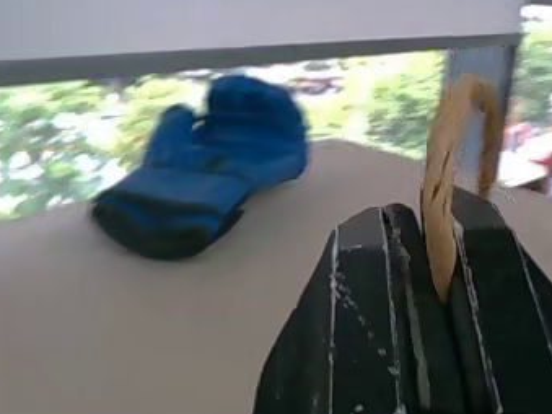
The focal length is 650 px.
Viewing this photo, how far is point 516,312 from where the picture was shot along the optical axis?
0.062 m

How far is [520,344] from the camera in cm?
5.9

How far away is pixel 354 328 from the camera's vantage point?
0.205ft

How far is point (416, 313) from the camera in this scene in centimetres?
6.6

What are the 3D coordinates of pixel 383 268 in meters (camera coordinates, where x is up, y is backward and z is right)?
(-0.007, -0.069, 0.012)

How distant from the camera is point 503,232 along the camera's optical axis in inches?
2.83

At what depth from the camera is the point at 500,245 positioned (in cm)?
7.0

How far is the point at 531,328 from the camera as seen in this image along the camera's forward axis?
0.200 ft

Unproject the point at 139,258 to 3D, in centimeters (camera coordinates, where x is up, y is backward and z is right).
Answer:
(-4.0, -52.6, -10.6)

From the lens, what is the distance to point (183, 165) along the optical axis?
1.918ft

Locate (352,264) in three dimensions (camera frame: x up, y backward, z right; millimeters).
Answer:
(-6, -70, 8)

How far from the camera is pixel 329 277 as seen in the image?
0.069 metres
